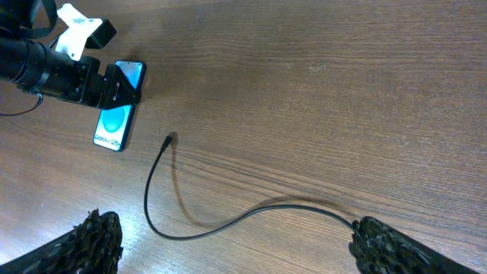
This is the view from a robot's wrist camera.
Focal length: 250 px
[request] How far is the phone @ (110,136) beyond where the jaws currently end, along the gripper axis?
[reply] Roughly 315mm.
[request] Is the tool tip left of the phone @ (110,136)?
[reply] No.
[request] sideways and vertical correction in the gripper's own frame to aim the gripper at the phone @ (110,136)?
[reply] Left: 229mm, then down: 107mm.
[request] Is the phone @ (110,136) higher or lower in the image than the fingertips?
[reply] Higher.
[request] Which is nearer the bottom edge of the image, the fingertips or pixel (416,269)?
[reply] Pixel (416,269).
